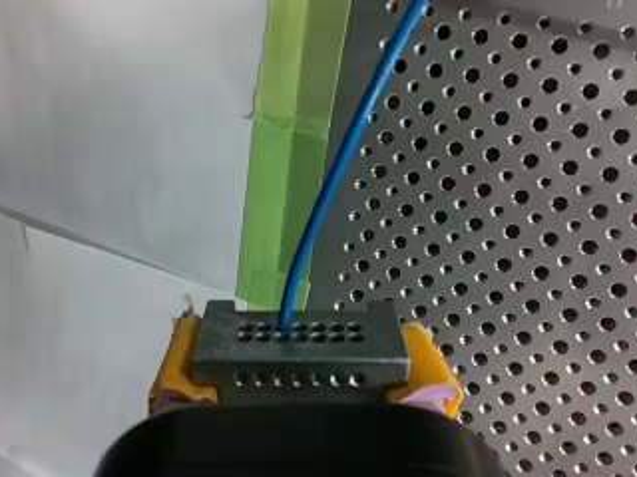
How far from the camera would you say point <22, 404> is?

~0.521 m

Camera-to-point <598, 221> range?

~0.331 m

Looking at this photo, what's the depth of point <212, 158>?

~0.394 m

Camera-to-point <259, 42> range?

~0.368 m

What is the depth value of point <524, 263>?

~0.346 m

